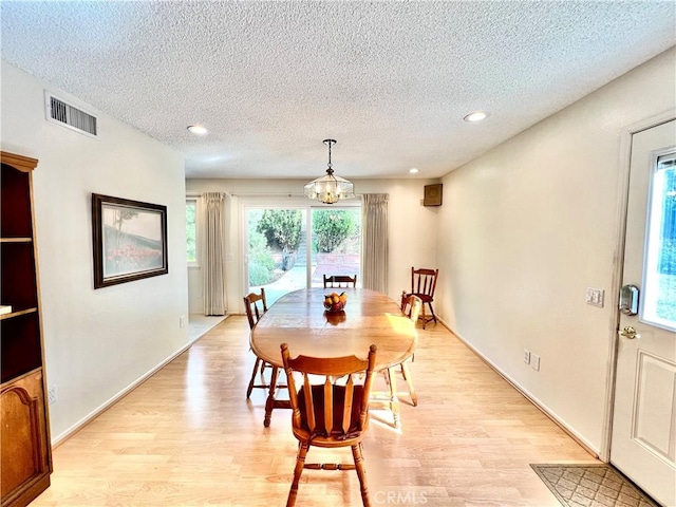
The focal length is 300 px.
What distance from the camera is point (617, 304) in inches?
71.6

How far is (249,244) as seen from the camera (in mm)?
5402

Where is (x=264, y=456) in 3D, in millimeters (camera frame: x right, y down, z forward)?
(-479, 1326, 1947)

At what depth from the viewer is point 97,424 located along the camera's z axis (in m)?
2.27

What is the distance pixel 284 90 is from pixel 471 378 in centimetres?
309

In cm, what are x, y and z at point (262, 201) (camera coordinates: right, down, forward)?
(-134, -93, 531)

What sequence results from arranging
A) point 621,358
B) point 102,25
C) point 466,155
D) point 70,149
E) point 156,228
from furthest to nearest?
point 466,155, point 156,228, point 70,149, point 621,358, point 102,25

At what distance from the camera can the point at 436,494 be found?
167 centimetres

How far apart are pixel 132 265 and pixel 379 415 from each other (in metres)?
2.56

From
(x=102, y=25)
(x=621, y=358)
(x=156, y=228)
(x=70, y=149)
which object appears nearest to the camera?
(x=102, y=25)

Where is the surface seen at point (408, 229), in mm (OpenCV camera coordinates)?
(1243, -421, 5285)

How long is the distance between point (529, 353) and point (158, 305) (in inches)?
144

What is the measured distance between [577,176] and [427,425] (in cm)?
212

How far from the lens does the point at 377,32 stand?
57.6 inches

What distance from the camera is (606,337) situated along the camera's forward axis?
6.21 ft

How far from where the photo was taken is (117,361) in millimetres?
2592

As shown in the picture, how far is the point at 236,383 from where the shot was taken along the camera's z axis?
289 cm

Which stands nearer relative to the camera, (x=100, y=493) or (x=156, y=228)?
(x=100, y=493)

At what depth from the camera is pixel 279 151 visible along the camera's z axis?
354 centimetres

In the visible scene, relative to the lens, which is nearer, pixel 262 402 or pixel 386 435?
pixel 386 435

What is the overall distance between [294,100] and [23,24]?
1.42 meters

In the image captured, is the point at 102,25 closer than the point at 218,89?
Yes

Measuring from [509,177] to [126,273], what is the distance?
376cm
